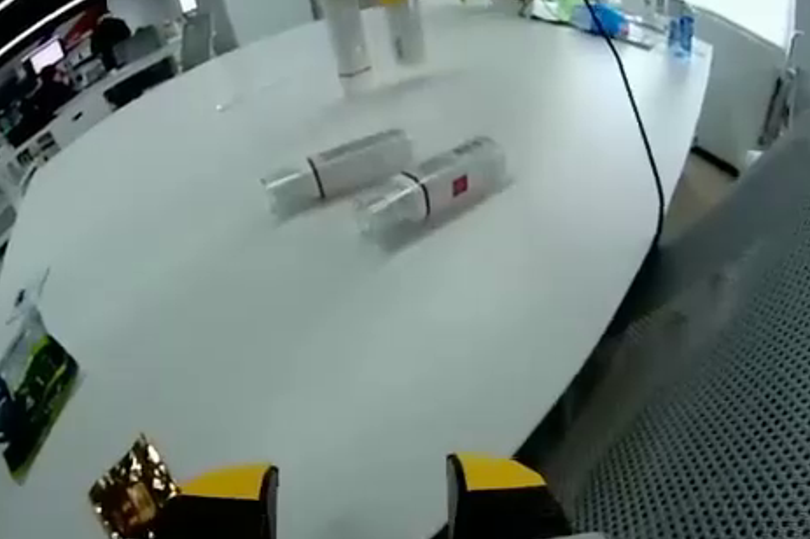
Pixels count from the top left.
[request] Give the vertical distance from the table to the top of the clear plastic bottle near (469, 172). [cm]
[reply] 3.1 cm.
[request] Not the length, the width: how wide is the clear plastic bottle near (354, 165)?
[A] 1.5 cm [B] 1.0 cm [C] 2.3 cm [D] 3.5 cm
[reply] [D]
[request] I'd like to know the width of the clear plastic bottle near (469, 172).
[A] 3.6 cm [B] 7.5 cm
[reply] [A]
